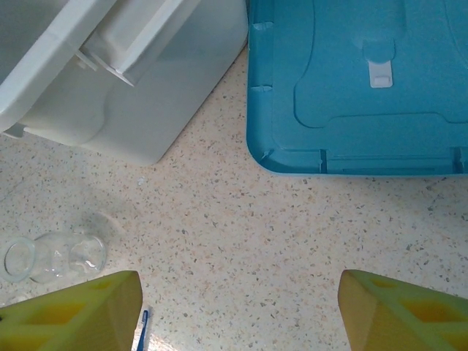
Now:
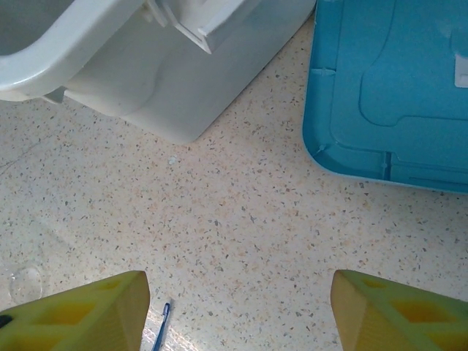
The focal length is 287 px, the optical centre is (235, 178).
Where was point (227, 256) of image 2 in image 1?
[195, 260]
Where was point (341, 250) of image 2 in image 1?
[294, 241]
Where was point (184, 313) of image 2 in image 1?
[162, 318]
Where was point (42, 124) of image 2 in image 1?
[24, 164]
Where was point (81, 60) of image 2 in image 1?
[29, 102]
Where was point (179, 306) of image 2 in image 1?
[157, 312]
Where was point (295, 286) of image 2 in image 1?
[257, 279]
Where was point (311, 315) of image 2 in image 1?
[273, 304]
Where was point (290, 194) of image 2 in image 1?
[245, 198]
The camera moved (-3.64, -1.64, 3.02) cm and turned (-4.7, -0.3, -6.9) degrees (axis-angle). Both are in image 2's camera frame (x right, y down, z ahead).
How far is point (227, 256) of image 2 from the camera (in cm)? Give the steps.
In image 1: (195, 260)
Lens distortion: small
With the camera's turn undone = (195, 260) rotated by (4.7, 0.3, 6.9) degrees = (189, 230)
Parallax in x = 189 - 227 = -38 px
Pixels from centre = 189 - 235 = -46 px
Depth = (focal length · move right - pixels from centre · move ahead) / parallax = (287 · (-3.64) - (-46) · 3.02) / (-38) = (-1044.68 - (-138.92)) / (-38) = -905.76 / (-38) = 23.8 cm
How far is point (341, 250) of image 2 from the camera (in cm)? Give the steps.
In image 1: (294, 241)
Lens distortion: small
With the camera's turn undone = (294, 241) rotated by (4.7, 0.3, 6.9) degrees = (288, 223)
Parallax in x = 288 - 341 = -53 px
Pixels from centre = 288 - 235 = 53 px
Depth = (focal length · move right - pixels from centre · move ahead) / parallax = (287 · (-3.64) - 53 · 3.02) / (-53) = (-1044.68 - 160.06) / (-53) = -1204.74 / (-53) = 22.7 cm
